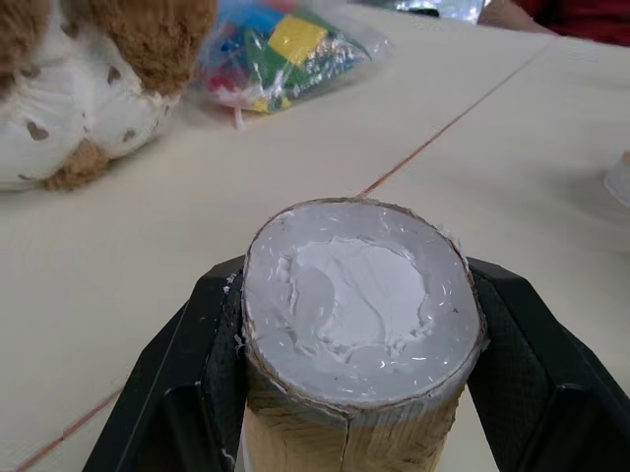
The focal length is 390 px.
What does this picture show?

A black gripper holds a tan cylindrical object with a whitish-grey end above a pale table, with a brown and white plush item and a clear plastic bag of colourful pieces in the background.

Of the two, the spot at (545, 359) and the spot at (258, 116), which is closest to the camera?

The spot at (545, 359).

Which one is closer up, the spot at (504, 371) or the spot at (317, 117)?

The spot at (504, 371).

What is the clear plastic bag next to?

It is next to the brown and white plush item on the table.

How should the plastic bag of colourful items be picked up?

Pinch a loose fold of the plastic and lift it gently so the bag doesn't tear.

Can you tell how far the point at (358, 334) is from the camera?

7.2 centimeters.

